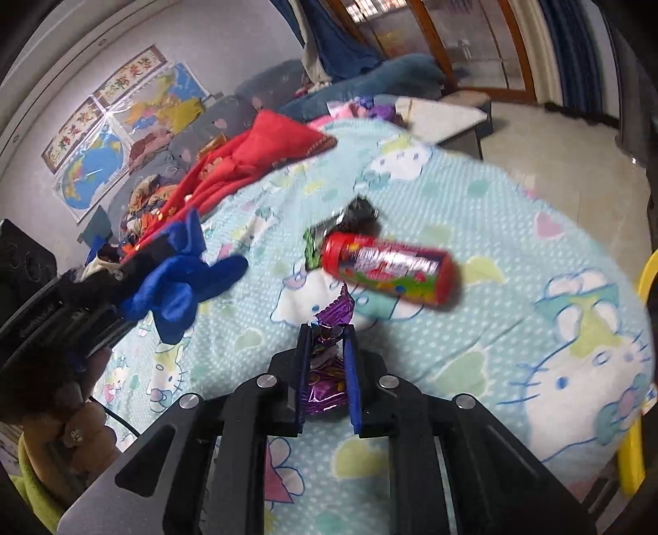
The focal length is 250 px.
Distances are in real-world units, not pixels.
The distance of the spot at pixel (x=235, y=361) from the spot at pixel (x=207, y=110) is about 2.84 m.
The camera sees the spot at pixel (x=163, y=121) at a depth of 1.94 m.
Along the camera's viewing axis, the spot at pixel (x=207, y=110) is 2.06 m out.
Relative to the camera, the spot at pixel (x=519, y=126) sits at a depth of 1.04 m.
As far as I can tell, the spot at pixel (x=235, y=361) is 0.20 m from the camera.
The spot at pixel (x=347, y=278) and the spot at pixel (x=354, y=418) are 0.12 m apart.
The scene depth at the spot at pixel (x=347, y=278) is 0.19 m.
